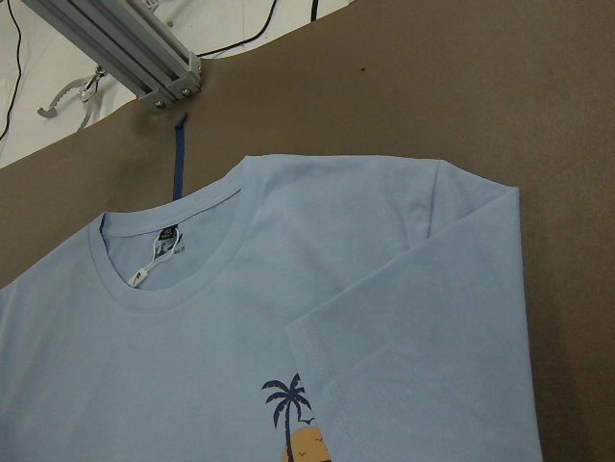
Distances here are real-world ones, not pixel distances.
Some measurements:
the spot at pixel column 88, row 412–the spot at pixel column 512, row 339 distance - 319 millimeters.
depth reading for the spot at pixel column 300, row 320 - 301 millimeters.
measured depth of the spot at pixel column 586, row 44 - 288 millimeters.
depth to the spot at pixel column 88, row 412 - 354 millimeters.
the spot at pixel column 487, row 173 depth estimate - 285 millimeters.
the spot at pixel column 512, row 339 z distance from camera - 240 millimeters.
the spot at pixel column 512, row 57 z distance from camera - 308 millimeters.
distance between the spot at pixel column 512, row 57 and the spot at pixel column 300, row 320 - 233 millimeters.
